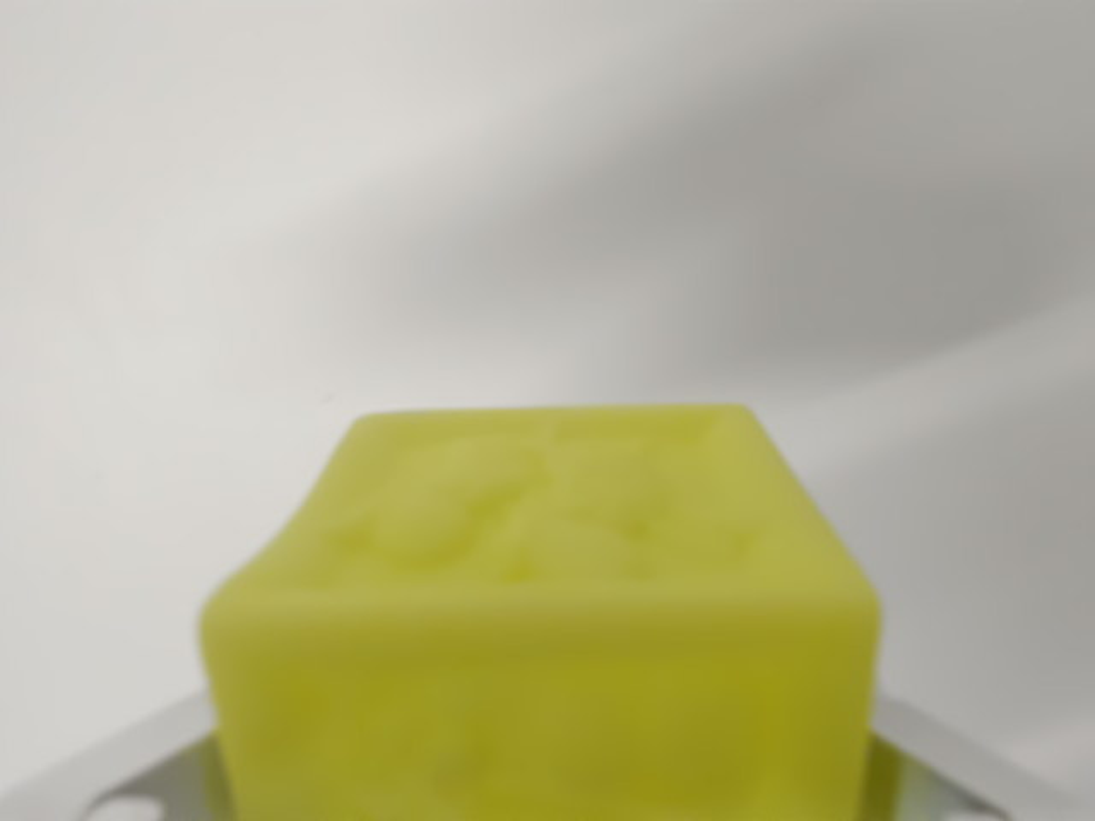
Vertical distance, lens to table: 0.23 meters
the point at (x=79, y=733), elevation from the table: 0.00 meters
